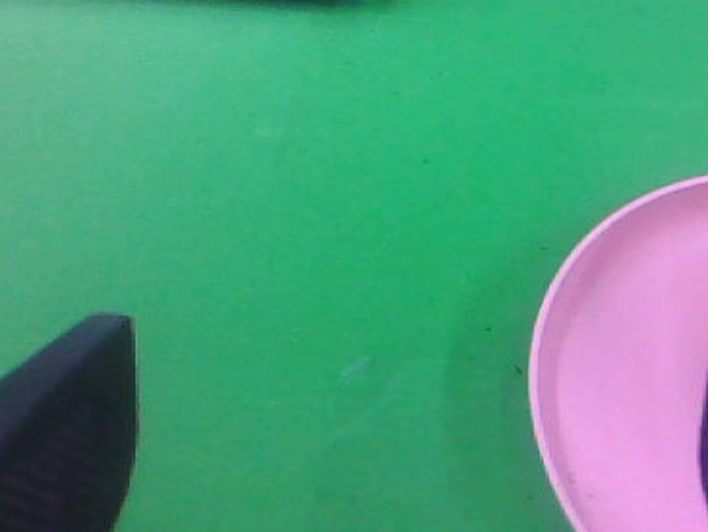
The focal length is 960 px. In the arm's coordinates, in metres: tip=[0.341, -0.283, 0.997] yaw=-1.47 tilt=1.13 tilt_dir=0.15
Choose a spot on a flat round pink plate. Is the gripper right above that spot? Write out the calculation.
Flat round pink plate: at (641, 366)
Where the gripper would land: below the image
Error right in the image ≈ 0.064 m
Error up in the image ≈ 0.135 m
Image right, in the arm's axes = (cos(yaw), sin(yaw)) = (cos(-1.47), sin(-1.47)) = (0.101, -0.995)
Image up, in the arm's axes = (-sin(yaw), cos(yaw)) = (0.995, 0.101)
Move = error right × image right + error up × image up = 0.064 × (0.101, -0.995) + 0.135 × (0.995, 0.101) = (0.141, -0.050) m
Target = tip + move = (0.341, -0.283) + (0.141, -0.050) = (0.482, -0.333) m
Length of the move = √(0.141² + (-0.050)²) = 0.150 m
Lined up (within 0.02 m)? 0.150 ≥ 0.02, so no
